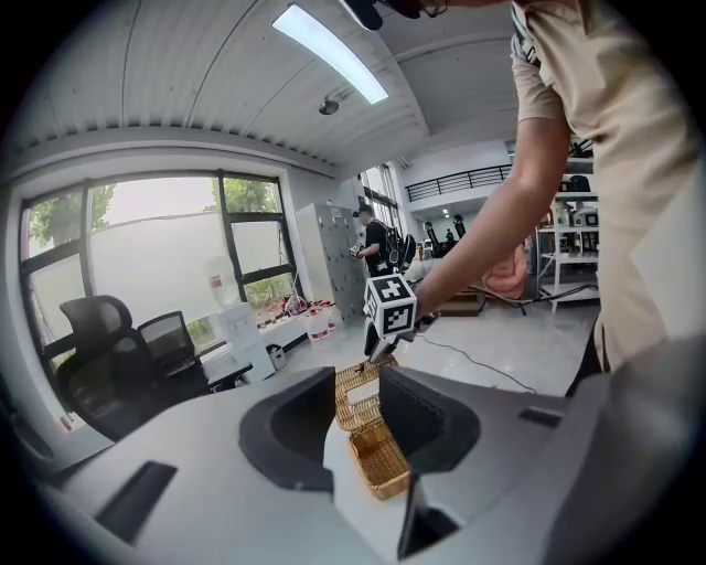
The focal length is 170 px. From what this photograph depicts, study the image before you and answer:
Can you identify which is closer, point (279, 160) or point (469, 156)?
point (279, 160)

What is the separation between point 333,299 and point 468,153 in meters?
7.807

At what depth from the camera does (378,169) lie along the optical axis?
17.722 feet

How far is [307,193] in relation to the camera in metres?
2.537

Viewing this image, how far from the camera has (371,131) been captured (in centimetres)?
202.3

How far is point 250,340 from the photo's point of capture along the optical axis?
4.854ft

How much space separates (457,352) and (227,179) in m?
3.509

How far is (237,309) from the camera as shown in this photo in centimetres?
138.7

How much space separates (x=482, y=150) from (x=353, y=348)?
837.2 centimetres

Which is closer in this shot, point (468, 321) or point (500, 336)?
point (500, 336)

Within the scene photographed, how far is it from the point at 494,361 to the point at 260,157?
11.927 feet

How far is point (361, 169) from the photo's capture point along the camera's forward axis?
9.024ft

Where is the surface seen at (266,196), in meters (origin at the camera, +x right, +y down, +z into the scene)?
(-1.396, -1.377, 2.250)

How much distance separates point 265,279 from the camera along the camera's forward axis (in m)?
2.256

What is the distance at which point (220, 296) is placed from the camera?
52.13 inches

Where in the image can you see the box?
(375,456)

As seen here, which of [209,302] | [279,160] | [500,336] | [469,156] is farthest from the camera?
[469,156]

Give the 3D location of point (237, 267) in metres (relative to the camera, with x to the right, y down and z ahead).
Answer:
(-1.532, -0.218, 1.895)
